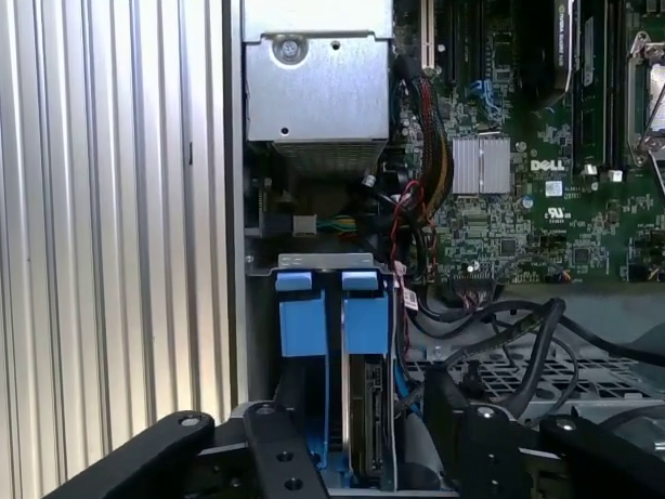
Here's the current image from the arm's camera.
Estimate depth: the disk at (368, 420).
1) 34 centimeters 2) 21 centimeters
2)
Compute the depth difference, the spot at (118, 154) minus the spot at (569, 40).
1) 3 centimeters 2) 17 centimeters 3) 10 centimeters 4) 5 centimeters
3)
If I'm looking through this camera, how far away is the grey perforated drive cage at (605, 377)?
1) 50 centimeters 2) 30 centimeters 3) 18 centimeters 4) 10 centimeters
2)
What distance is the spot at (235, 109) from the camera at?
1) 33 centimeters 2) 18 centimeters
2)
